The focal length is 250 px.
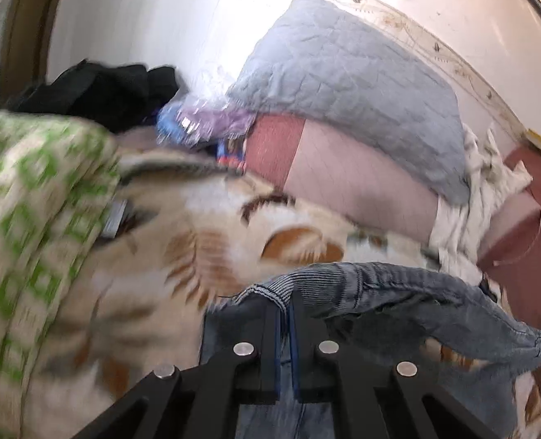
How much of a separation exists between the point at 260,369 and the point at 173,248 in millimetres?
293

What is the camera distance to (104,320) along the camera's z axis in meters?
0.22

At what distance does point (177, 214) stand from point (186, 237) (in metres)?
0.05

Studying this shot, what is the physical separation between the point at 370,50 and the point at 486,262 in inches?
31.98

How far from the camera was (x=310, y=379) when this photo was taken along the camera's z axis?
0.06m

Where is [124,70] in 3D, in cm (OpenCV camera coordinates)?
(-33.9, -34.8, 43.7)

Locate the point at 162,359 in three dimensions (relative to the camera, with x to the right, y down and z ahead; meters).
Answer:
(-0.113, 0.141, 0.212)

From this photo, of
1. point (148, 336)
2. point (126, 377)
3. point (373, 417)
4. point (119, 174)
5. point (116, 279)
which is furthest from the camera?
point (119, 174)

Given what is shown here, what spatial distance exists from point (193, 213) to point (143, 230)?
9.1 cm

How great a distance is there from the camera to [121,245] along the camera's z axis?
0.30 metres

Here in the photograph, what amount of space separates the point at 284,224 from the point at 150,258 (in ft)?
0.82

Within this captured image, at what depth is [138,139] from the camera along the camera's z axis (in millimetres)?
471

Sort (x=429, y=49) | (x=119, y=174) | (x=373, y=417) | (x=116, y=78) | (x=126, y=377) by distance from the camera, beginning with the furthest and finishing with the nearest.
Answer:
(x=429, y=49)
(x=116, y=78)
(x=119, y=174)
(x=126, y=377)
(x=373, y=417)

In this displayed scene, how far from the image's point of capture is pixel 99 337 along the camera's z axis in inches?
7.80

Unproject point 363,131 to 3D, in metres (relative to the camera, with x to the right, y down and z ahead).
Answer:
(0.198, -0.191, 0.493)

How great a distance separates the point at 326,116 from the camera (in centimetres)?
48.8

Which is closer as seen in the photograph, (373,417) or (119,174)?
(373,417)

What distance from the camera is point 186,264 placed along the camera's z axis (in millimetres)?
320

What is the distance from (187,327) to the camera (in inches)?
9.98

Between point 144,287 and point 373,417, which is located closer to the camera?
point 373,417

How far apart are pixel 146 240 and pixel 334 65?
47.1cm

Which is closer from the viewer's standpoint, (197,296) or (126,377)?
(126,377)

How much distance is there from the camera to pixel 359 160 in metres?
0.53
